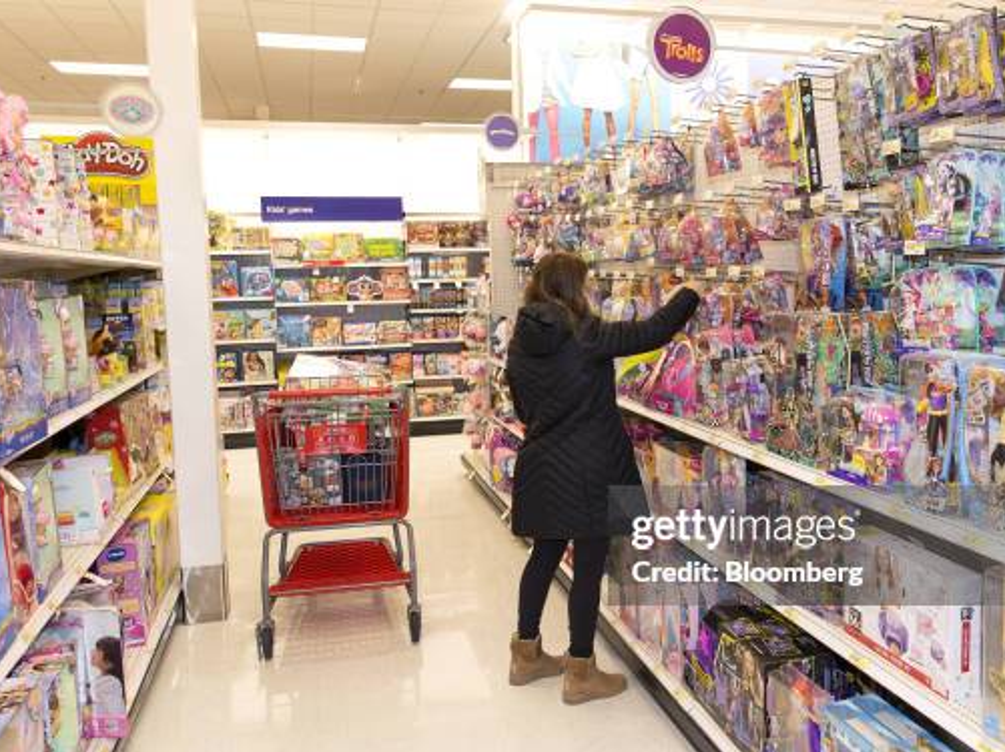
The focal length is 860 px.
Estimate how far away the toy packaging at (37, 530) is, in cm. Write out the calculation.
Edge pixels: (21, 461), (46, 593)
Physical size ≈ 37.0 cm
Size in the image = sqrt((46 - 21)^2 + (593 - 461)^2) = 134 px
Distance from the camera = focal length * physical size / size in the image = 860 * 37.0 / 134 = 237.5 cm
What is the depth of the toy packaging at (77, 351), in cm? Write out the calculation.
Edge pixels: (69, 294), (81, 403)
Physical size ≈ 35.1 cm
Size in the image = sqrt((81 - 69)^2 + (403 - 294)^2) = 110 px
Distance from the camera = focal length * physical size / size in the image = 860 * 35.1 / 110 = 274.4 cm
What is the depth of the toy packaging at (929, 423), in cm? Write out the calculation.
Edge pixels: (931, 351), (934, 494)
Physical size ≈ 28.5 cm
Size in the image = sqrt((934 - 931)^2 + (494 - 351)^2) = 143 px
Distance from the camera = focal length * physical size / size in the image = 860 * 28.5 / 143 = 171.4 cm
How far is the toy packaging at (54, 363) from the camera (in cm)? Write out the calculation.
Edge pixels: (47, 297), (57, 413)
Physical size ≈ 33.9 cm
Size in the image = sqrt((57 - 47)^2 + (413 - 297)^2) = 116 px
Distance from the camera = focal length * physical size / size in the image = 860 * 33.9 / 116 = 251.3 cm
